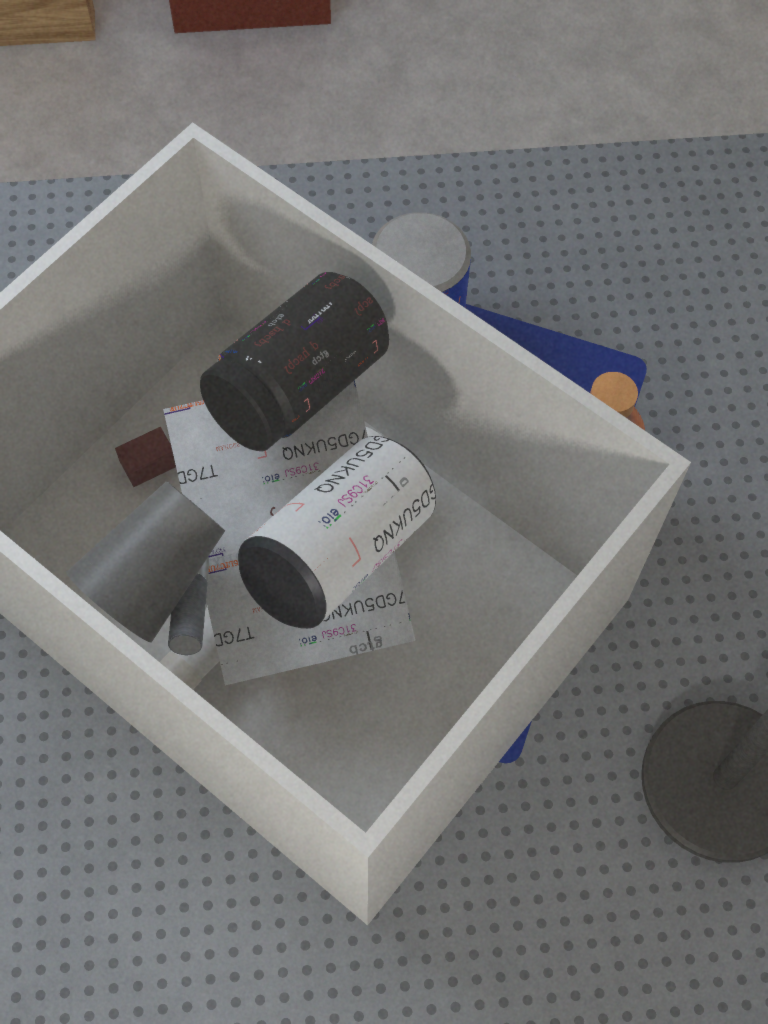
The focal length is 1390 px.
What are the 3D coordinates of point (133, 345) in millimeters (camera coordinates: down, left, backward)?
(-123, 185, -1028)

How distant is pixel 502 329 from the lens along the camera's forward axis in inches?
44.18

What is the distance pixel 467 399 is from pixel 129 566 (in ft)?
0.846

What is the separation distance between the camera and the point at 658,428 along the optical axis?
3.560 feet

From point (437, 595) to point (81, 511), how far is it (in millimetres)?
274

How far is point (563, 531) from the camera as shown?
988mm

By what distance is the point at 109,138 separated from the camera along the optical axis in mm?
2311

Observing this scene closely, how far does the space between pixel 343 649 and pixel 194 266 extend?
0.319m

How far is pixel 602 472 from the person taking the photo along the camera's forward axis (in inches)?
34.89

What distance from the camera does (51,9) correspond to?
2.325m

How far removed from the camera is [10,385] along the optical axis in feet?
3.037

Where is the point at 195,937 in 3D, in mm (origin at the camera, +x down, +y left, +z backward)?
(280, 124, -917)

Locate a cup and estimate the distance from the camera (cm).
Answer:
(148,561), 83.1 cm

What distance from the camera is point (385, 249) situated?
3.348ft

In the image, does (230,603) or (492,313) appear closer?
(230,603)

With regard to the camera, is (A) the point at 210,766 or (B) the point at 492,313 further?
(B) the point at 492,313

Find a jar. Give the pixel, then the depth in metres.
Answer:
(295, 361), 0.844 metres

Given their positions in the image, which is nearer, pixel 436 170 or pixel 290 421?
pixel 290 421

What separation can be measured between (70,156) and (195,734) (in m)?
1.697
